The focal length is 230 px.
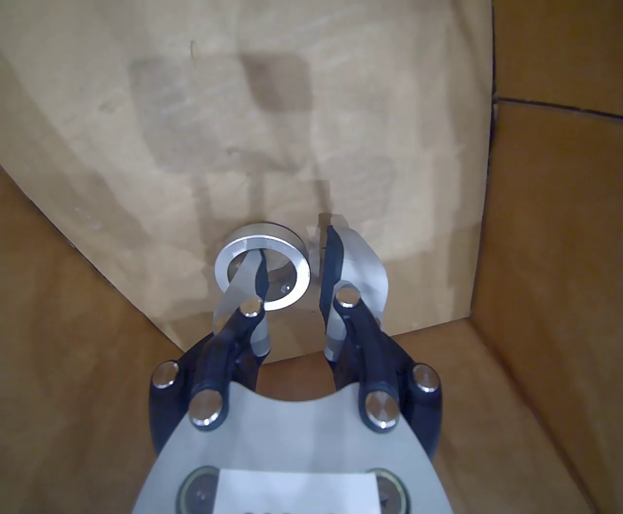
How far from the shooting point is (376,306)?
90mm

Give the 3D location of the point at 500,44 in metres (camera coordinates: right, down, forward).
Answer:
(0.069, -0.070, 0.070)

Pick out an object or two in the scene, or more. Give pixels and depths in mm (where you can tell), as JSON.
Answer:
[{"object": "box floor", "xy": [170, 121], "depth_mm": 87}, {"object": "box walls", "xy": [545, 244], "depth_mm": 81}, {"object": "metal ring", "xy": [225, 273]}]

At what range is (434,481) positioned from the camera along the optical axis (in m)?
0.043

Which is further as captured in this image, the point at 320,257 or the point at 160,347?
the point at 160,347

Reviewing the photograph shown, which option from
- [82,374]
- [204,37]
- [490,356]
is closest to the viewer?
[204,37]

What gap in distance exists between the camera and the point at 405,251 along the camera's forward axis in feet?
0.411

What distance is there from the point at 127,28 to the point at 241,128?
1.85 inches

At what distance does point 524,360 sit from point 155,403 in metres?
0.166

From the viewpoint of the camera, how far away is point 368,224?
115 mm

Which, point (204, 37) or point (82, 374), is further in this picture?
point (82, 374)

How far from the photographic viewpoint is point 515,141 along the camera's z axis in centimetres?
8.0

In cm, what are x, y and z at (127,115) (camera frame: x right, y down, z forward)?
(-6.6, -5.0, 8.4)

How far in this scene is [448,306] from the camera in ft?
0.503

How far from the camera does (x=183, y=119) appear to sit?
87mm

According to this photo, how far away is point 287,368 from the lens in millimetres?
177

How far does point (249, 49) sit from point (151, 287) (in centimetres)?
13.3

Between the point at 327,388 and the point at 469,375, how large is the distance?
91 mm
